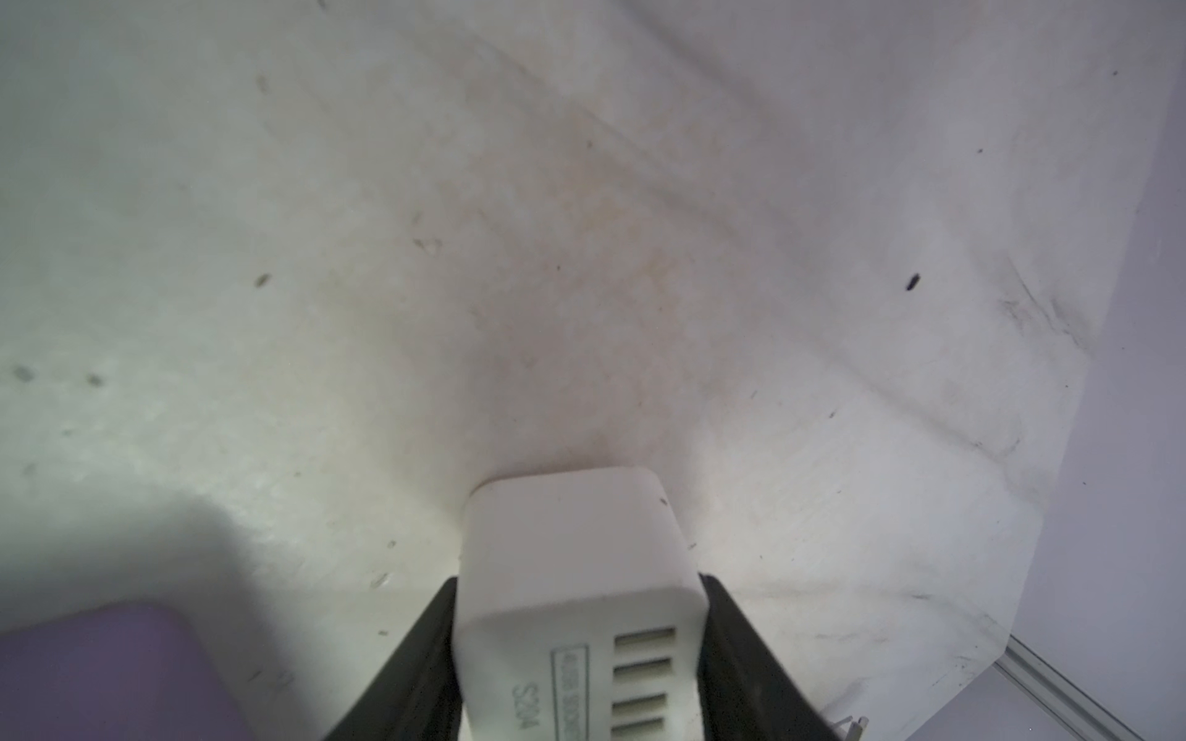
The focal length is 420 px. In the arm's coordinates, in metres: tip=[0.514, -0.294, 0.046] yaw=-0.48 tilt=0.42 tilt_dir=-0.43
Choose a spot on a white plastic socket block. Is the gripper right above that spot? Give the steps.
White plastic socket block: at (582, 603)
Going straight down, the gripper lands at: (585, 600)
Error right in the image ≈ -0.007 m
Error up in the image ≈ 0.020 m
Image right, in the arm's axes = (cos(yaw), sin(yaw)) = (cos(-0.48), sin(-0.48)) = (0.887, -0.462)
Image up, in the arm's axes = (-sin(yaw), cos(yaw)) = (0.462, 0.887)
Move = error right * image right + error up * image up = -0.007 * (0.887, -0.462) + 0.020 * (0.462, 0.887) = (0.003, 0.021) m
Goal = tip + move = (0.514, -0.294) + (0.003, 0.021) = (0.517, -0.273) m
Distance to move = sqrt(0.003^2 + 0.021^2) = 0.021 m
Lined up (within 0.02 m)? 0.021 >= 0.02, so no
